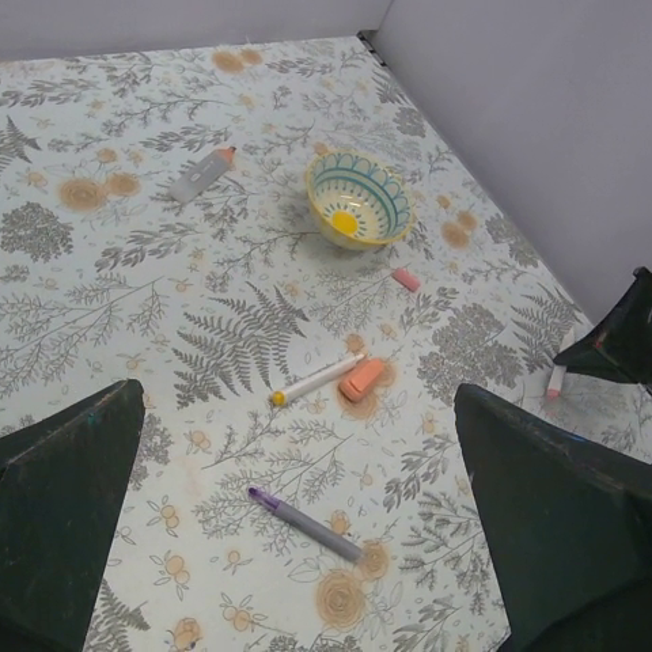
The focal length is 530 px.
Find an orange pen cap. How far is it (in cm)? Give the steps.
Location: (360, 379)
Endpoints: (344, 397), (380, 360)
Size in the image = sqrt((380 - 344)**2 + (397 - 360)**2) = 52 px
Real size ~ 5.0 cm
Depth = focal length * real size / size in the image = 530 * 5.0 / 52 = 51.0 cm
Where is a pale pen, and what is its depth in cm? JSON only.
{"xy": [317, 379], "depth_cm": 47.7}
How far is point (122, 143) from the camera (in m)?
0.536
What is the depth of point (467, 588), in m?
0.444
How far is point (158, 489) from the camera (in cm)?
39.1
